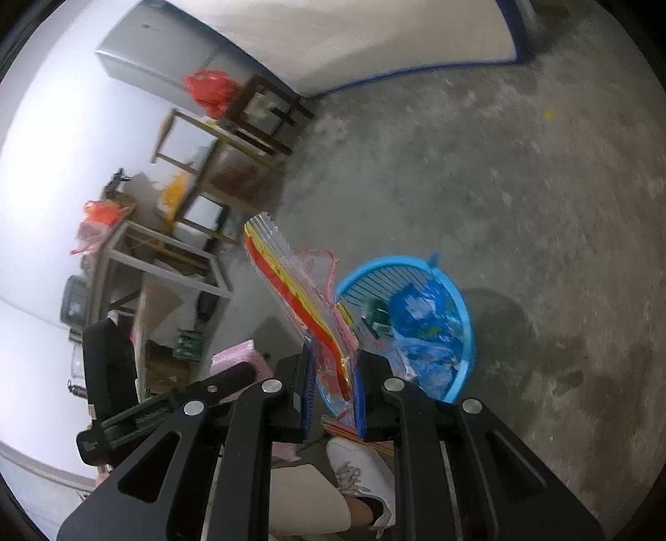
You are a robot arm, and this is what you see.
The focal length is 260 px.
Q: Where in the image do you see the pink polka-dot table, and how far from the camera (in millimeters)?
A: No pink polka-dot table in this image.
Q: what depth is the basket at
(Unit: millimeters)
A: 244
